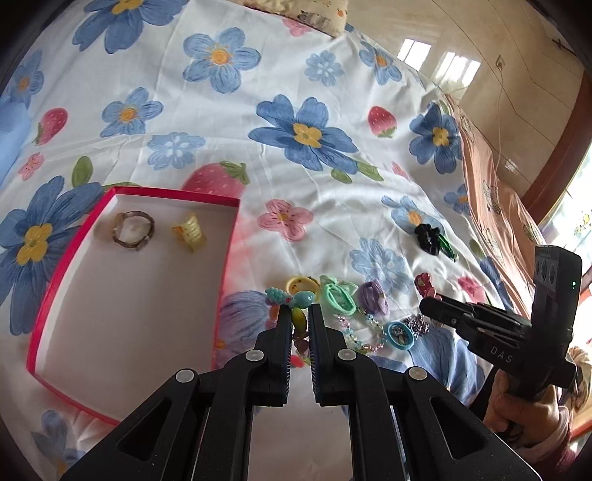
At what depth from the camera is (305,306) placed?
0.413ft

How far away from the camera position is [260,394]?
0.067 meters

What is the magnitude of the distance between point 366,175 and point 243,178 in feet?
0.990

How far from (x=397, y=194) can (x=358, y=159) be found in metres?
0.133

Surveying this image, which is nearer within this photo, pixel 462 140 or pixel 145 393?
pixel 145 393

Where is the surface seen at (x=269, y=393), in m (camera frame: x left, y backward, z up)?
(0.010, -0.067, -0.048)

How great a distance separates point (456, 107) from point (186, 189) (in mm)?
1055

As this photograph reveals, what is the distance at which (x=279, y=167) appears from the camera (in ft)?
1.299

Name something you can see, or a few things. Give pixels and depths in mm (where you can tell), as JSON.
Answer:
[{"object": "purple scrunchie", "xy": [373, 298], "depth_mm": 266}, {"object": "silver chain", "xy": [416, 326]}, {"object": "floral bedsheet", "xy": [333, 207], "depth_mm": 367}, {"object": "box", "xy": [74, 255]}, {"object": "pastel bead strand", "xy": [355, 329]}, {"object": "silver ring", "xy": [132, 230]}]

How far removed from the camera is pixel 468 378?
21.7 cm

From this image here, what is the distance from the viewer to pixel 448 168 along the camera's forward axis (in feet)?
2.099

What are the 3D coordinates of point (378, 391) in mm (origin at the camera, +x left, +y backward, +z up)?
(-25, -59, -43)

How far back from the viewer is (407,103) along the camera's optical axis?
0.570 m

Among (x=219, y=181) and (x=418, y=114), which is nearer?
(x=219, y=181)

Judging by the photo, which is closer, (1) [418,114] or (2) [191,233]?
(2) [191,233]

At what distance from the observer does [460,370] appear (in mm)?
225

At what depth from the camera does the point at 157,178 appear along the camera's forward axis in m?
0.316

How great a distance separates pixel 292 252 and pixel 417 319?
19.3 cm
